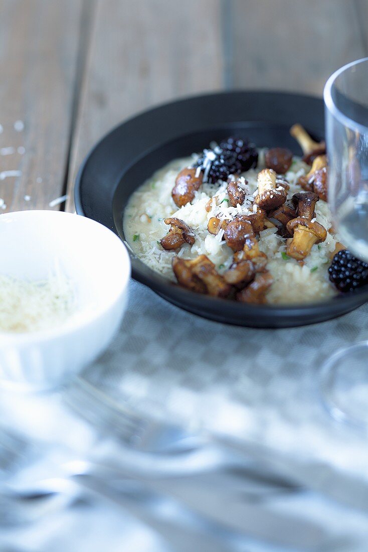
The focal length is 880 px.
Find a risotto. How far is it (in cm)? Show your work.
Position in the image: (219, 237)
Endpoints: (127, 207), (334, 252)
Size in pixels = √((334 − 127)² + (252 − 207)²) = 212 px
True size ≈ 14.5 cm
Depth = focal length × true size / size in pixels = 880 × 14.5 / 212 = 60.2 cm
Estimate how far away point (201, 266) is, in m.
0.566
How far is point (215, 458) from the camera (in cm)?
49.8
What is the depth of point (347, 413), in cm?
52.8
